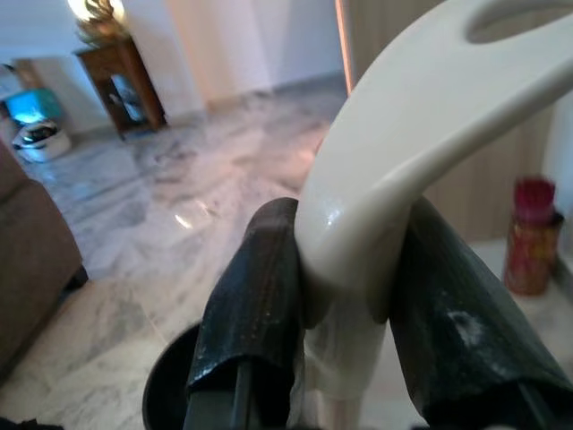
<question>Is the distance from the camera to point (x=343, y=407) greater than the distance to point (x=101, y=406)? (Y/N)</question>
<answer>N</answer>
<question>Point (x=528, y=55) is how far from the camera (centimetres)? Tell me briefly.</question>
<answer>Roughly 7.4 centimetres.</answer>
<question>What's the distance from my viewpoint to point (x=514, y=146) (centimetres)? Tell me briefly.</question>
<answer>It's 91.1 centimetres away.</answer>
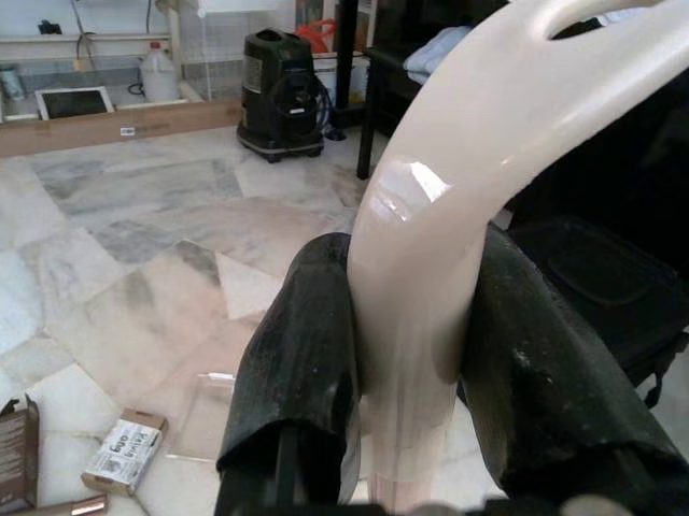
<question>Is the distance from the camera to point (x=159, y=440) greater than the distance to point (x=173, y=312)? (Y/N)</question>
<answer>N</answer>
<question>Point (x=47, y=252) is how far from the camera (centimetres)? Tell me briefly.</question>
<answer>Roughly 113.3 centimetres.</answer>
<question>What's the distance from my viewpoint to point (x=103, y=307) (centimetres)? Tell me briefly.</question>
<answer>It's 100.2 centimetres away.</answer>
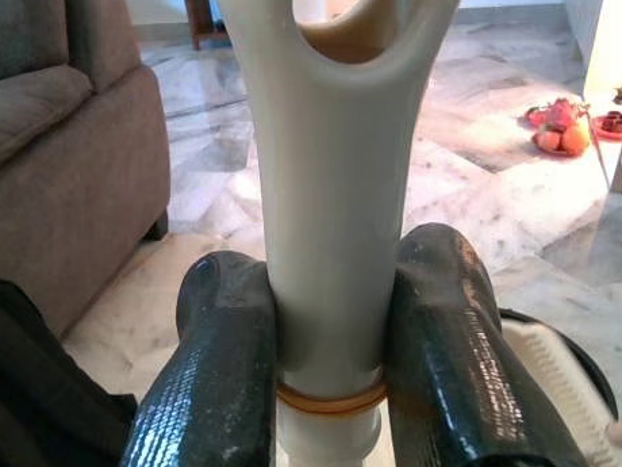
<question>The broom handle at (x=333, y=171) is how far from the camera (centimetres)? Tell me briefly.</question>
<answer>Roughly 7.0 centimetres.</answer>
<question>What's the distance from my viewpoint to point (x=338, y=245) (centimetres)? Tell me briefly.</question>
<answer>It's 7.8 centimetres away.</answer>
